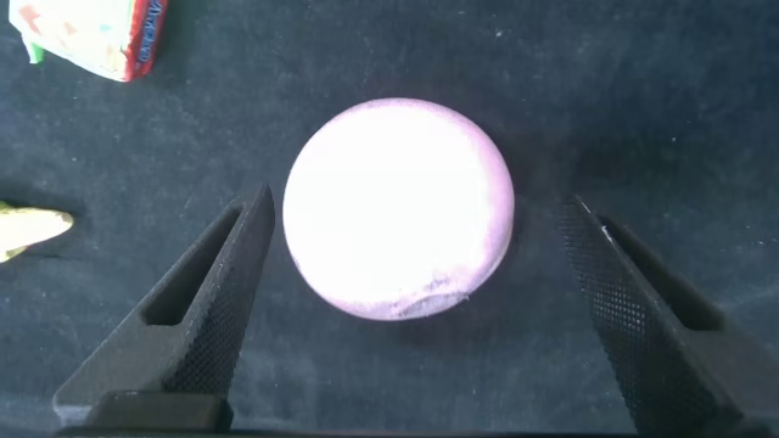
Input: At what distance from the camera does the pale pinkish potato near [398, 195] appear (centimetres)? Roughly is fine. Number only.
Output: 10
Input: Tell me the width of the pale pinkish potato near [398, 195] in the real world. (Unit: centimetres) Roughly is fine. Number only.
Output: 6
